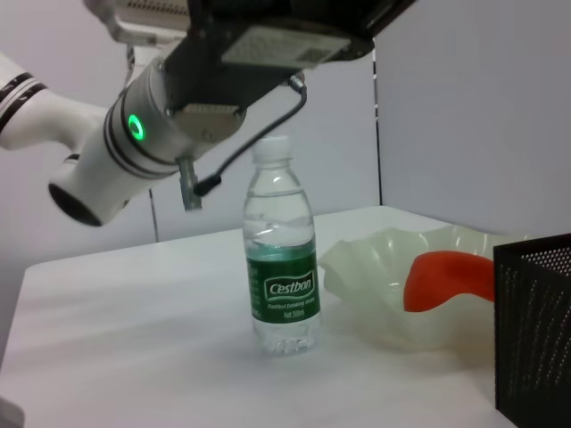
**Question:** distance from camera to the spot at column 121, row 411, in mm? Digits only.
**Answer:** 381

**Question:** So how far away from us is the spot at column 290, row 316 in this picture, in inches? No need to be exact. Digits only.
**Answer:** 17

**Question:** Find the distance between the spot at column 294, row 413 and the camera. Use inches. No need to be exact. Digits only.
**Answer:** 14

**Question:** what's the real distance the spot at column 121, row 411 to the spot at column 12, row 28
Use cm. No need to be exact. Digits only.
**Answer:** 61

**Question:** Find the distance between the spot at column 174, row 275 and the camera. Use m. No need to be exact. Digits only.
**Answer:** 0.68

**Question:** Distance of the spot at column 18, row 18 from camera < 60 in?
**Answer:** Yes.

